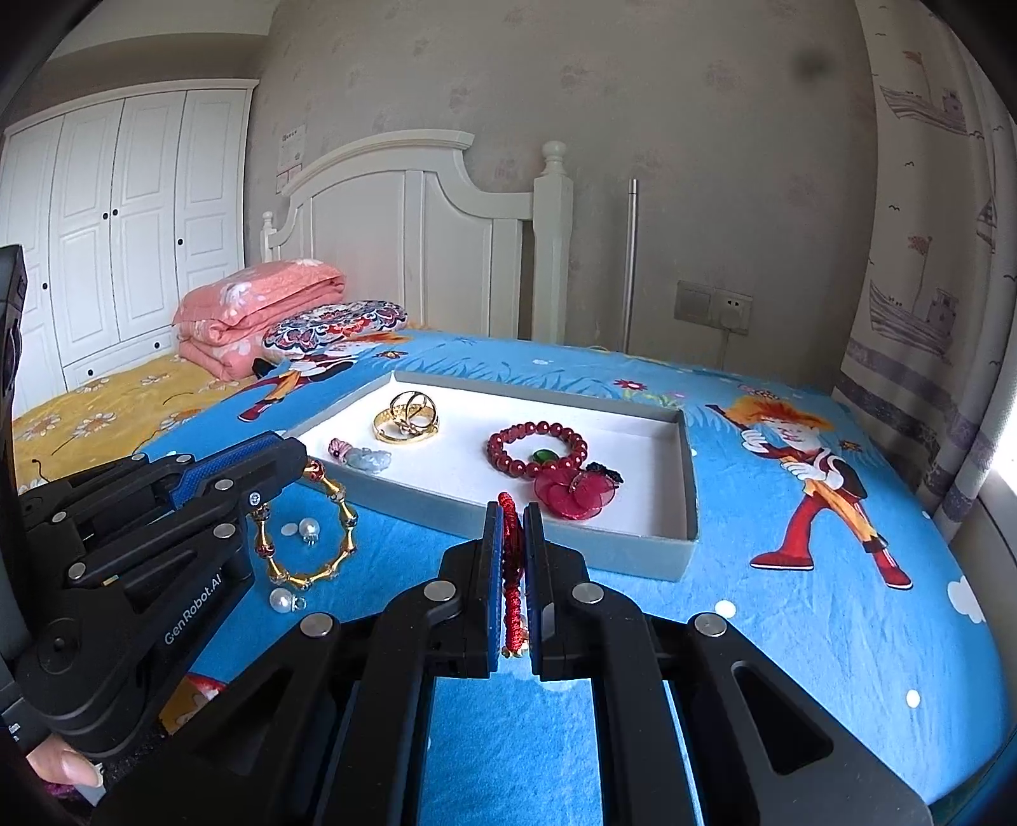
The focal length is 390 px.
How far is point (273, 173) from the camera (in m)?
1.398
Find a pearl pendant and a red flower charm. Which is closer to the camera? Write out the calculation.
Pearl pendant: at (280, 600), depth ≈ 16.1 cm
Red flower charm: at (573, 494), depth ≈ 23.2 cm
Compare the depths: 16.1 < 23.2
Closer to the camera: pearl pendant
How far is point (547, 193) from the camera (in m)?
0.778
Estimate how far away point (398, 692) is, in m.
0.048
